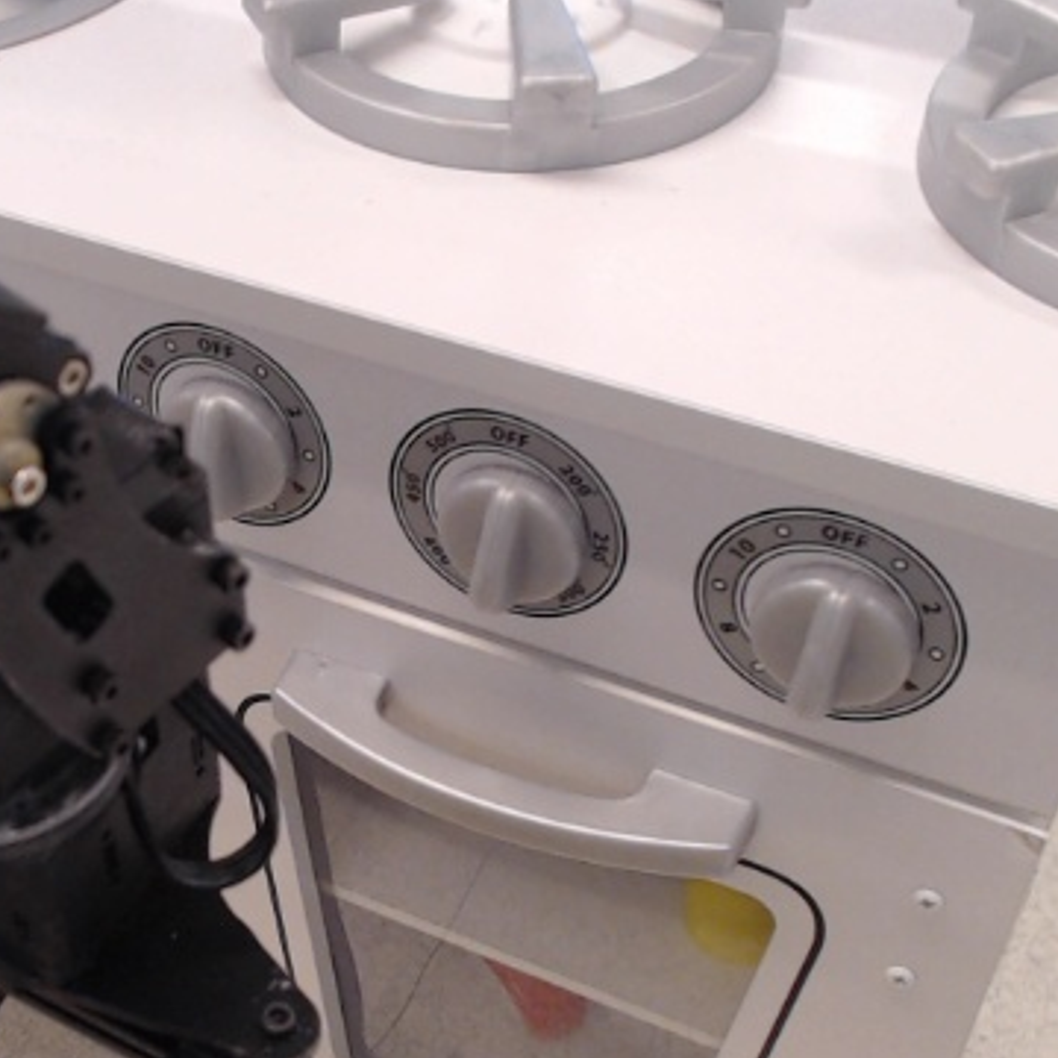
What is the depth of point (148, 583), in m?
0.225
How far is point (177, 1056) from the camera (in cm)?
28.5
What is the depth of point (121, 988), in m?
0.277
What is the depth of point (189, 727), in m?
0.279
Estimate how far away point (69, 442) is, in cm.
19.8
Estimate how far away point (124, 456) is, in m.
0.239
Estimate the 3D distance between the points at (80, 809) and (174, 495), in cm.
4.5
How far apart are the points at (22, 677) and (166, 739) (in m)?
0.061
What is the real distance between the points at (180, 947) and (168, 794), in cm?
2.4
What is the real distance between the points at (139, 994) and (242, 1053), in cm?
1.9
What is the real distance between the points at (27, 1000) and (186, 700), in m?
0.066
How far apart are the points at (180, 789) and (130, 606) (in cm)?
6.7
